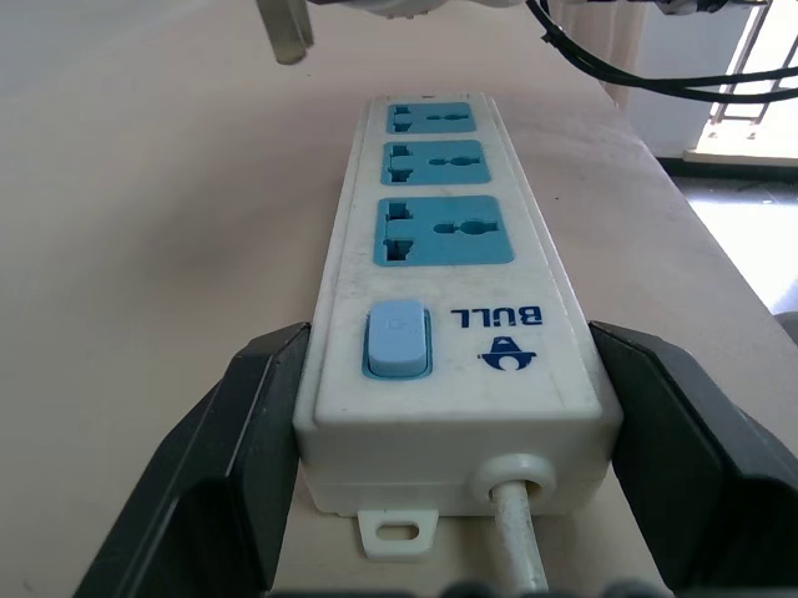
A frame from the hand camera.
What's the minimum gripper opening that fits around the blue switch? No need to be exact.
1 cm
